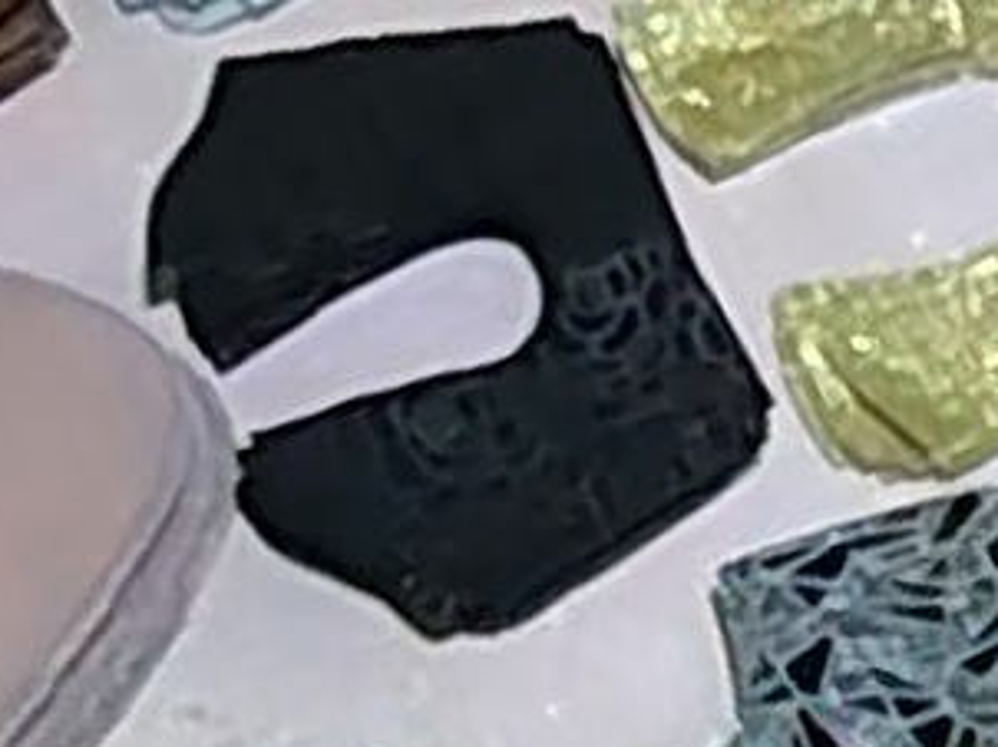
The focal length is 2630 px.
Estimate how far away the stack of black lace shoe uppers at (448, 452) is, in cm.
66.9
